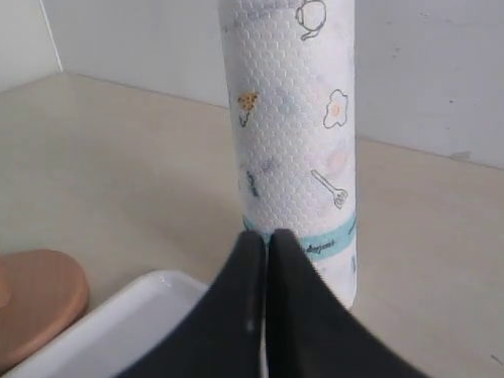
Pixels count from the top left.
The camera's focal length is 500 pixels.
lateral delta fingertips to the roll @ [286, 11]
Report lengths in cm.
right 1.1 centimetres

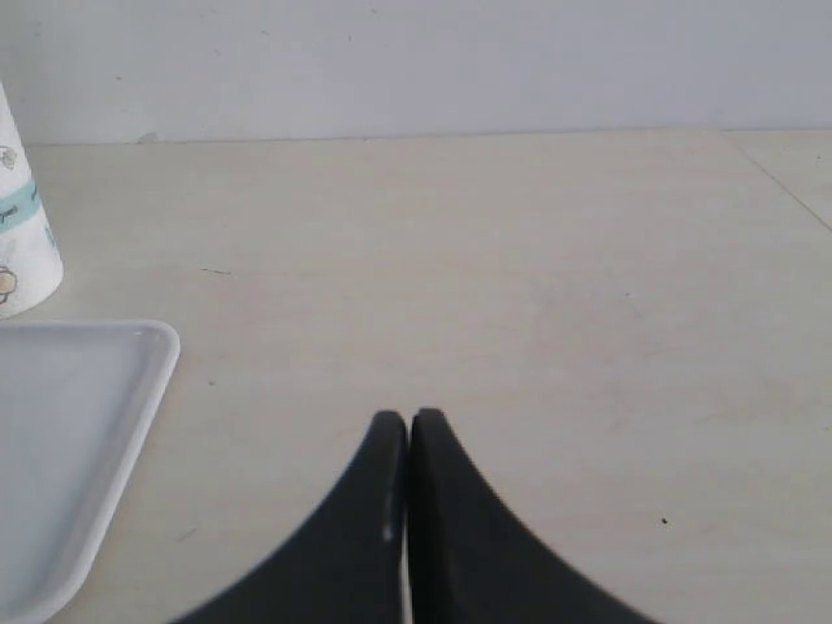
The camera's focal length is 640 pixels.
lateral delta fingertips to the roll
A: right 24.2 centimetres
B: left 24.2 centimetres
B

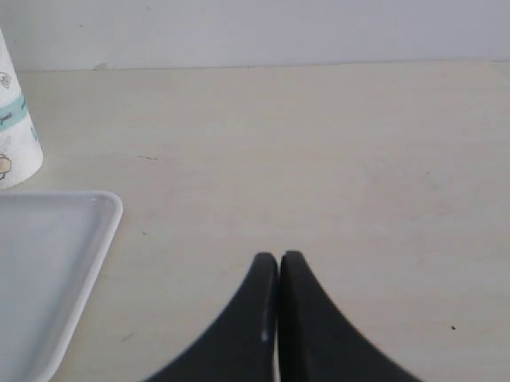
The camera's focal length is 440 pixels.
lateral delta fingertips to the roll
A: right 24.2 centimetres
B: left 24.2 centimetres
B

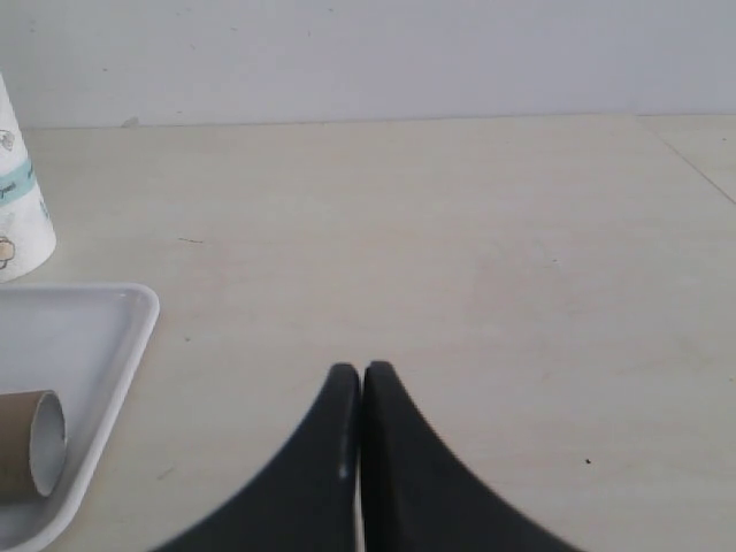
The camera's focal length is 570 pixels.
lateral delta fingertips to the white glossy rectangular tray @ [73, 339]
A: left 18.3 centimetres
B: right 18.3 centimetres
A

